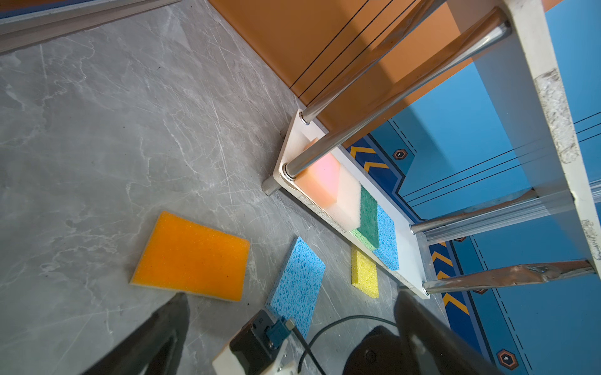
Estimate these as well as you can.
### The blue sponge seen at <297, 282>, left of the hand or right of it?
right

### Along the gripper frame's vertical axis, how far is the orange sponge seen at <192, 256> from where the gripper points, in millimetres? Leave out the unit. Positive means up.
-85

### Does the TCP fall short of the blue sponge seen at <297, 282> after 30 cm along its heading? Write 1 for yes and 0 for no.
0

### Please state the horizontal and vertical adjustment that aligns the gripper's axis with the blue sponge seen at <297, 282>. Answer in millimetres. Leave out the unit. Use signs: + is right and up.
[10, -184]

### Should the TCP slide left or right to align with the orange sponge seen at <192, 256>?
left

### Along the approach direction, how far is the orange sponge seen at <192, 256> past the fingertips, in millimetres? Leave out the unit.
116

